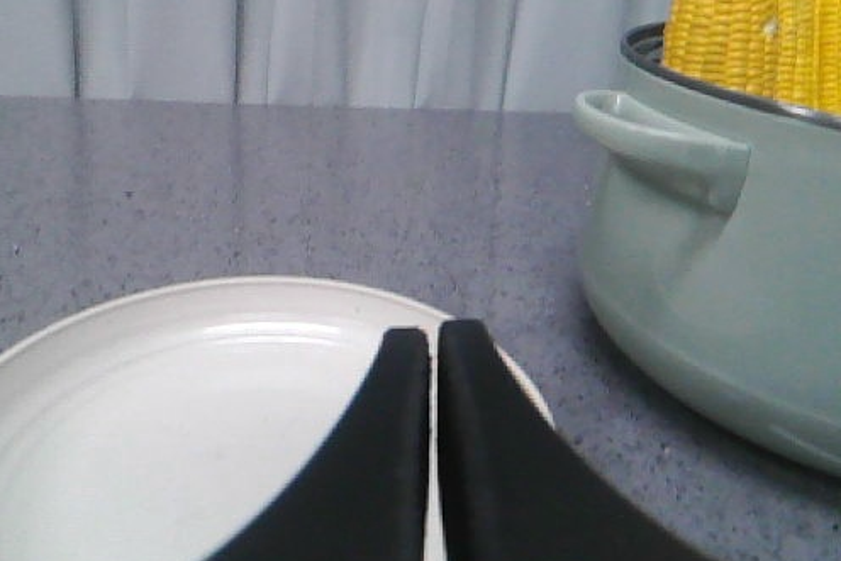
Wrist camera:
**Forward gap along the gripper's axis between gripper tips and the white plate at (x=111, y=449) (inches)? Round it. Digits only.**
5

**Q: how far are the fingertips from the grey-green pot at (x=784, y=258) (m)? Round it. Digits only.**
0.20

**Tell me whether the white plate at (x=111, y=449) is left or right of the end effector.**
left

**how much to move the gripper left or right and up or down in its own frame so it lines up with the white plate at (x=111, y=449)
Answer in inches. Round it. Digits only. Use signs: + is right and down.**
-4, 5

